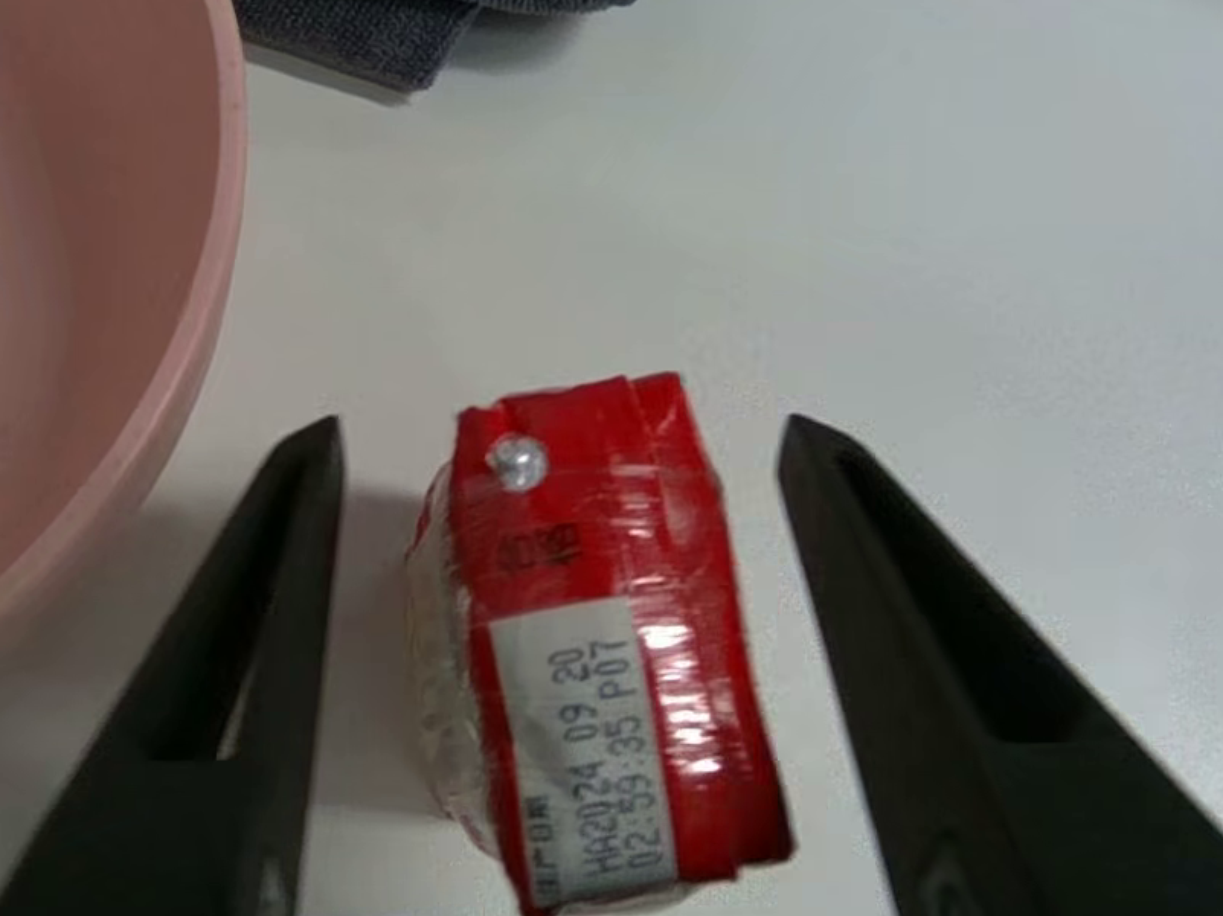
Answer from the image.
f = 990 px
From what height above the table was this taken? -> 17.8 cm
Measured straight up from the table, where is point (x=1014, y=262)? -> 0.0 cm
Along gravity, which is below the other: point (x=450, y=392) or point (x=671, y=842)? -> point (x=450, y=392)
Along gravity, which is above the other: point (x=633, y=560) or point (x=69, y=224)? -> point (x=633, y=560)
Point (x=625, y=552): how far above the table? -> 8.2 cm
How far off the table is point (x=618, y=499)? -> 8.2 cm
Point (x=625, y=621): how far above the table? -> 8.3 cm
